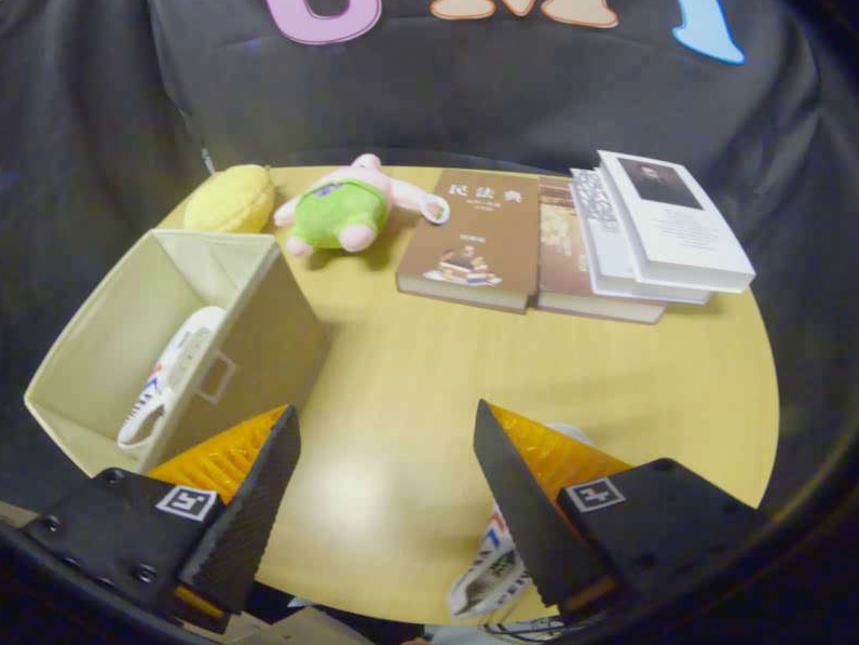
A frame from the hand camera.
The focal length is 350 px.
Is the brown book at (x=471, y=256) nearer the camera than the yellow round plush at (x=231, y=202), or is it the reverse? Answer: The brown book.
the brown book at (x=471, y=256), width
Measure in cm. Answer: Approximately 16.7 centimetres.
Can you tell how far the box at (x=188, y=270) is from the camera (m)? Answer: About 0.373 metres from the camera.
